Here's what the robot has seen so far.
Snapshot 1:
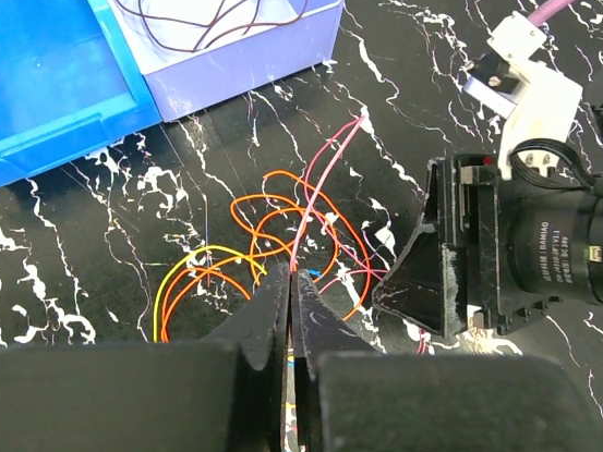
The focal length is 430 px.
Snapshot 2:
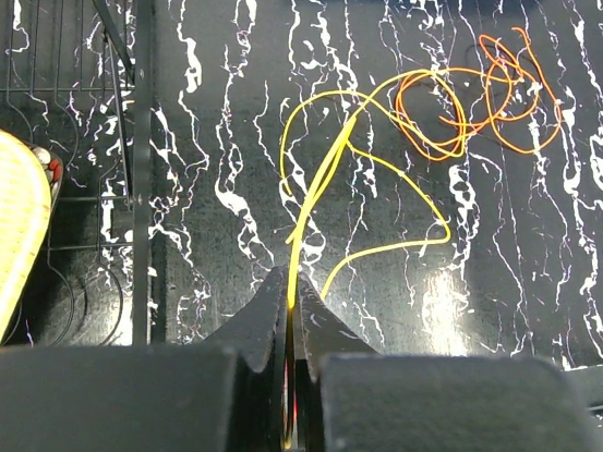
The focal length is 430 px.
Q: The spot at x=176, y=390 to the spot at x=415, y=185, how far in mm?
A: 384 millimeters
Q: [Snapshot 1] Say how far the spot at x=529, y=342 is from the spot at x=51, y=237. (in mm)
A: 387 millimeters
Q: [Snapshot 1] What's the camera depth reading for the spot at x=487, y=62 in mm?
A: 229 millimeters
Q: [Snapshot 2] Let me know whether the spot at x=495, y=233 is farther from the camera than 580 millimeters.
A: no
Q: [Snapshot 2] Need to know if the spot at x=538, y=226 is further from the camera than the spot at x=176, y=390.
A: yes
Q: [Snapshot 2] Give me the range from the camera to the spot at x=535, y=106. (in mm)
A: 444 millimeters
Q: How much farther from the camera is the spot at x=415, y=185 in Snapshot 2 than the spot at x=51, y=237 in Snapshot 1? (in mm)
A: 67 millimeters
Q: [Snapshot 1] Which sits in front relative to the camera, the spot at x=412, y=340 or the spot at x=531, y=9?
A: the spot at x=412, y=340
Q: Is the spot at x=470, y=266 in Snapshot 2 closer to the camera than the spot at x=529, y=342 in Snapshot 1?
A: no
